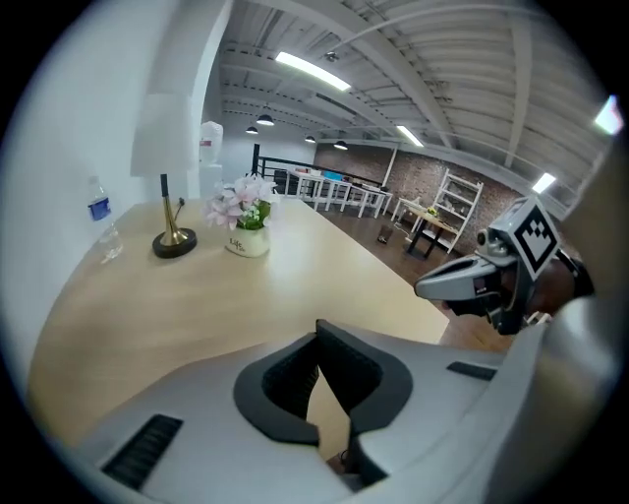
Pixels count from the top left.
Q1. Tell me the distance between the camera and the spot at pixel (418, 183). Use a full sentence.
A1. From the viewpoint of this photo, the spot at pixel (418, 183) is 393 centimetres away.

Q2. Camera distance of the spot at pixel (372, 120)? Use a full sentence.
A2. The camera sees the spot at pixel (372, 120) at a depth of 323 centimetres.

Q3. Between the spot at pixel (356, 166) and the spot at pixel (418, 183), what's the distance? Use a full sentence.
A3. Measured point to point, the spot at pixel (356, 166) and the spot at pixel (418, 183) are 262 centimetres apart.

